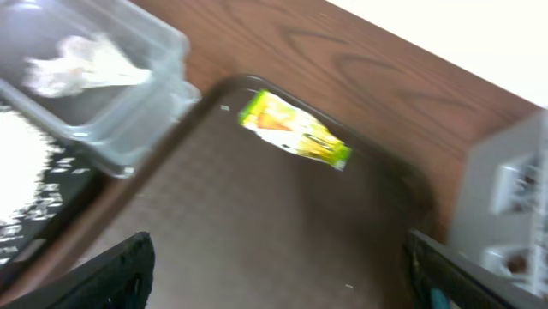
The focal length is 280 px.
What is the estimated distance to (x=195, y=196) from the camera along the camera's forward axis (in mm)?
302

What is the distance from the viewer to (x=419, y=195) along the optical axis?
0.327 meters

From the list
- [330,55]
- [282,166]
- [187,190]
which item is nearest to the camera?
[187,190]

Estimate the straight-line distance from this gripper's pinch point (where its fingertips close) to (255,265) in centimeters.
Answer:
20.2

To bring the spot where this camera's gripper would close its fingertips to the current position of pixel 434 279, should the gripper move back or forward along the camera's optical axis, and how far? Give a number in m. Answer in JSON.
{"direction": "back", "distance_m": 0.019}

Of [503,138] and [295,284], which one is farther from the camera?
[503,138]

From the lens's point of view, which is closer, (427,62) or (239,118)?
(239,118)

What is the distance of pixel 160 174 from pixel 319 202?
180mm

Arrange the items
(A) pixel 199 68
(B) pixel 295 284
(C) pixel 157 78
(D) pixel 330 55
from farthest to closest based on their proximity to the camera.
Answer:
(D) pixel 330 55 → (A) pixel 199 68 → (B) pixel 295 284 → (C) pixel 157 78

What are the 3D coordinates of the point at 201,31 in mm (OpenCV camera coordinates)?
(-101, -177, 403)

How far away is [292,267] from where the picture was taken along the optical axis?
0.283 meters

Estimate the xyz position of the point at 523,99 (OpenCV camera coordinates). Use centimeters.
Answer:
(37.6, -7.9, 41.0)

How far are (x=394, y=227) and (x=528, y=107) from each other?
0.300m

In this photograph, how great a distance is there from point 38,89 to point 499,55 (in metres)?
0.589

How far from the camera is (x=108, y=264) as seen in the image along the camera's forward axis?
0.072 m

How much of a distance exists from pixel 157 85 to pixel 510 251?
1.097 feet

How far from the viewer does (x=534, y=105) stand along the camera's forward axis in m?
0.408

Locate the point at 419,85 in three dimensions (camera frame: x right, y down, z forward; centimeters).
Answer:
(21.5, -9.8, 40.1)

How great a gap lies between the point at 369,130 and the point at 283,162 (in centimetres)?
12.5

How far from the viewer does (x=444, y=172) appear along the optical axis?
1.144 feet

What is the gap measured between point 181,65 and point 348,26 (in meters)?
0.291

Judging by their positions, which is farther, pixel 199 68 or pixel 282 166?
pixel 199 68

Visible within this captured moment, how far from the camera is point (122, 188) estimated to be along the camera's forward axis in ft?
0.942

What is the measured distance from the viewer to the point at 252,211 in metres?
0.302

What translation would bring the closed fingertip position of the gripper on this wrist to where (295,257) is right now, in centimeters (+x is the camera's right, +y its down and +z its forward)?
(2.6, 7.2, 19.2)

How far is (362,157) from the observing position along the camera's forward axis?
34.2 cm

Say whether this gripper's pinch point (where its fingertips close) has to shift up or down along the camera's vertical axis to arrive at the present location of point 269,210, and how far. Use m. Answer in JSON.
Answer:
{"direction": "down", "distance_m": 0.028}
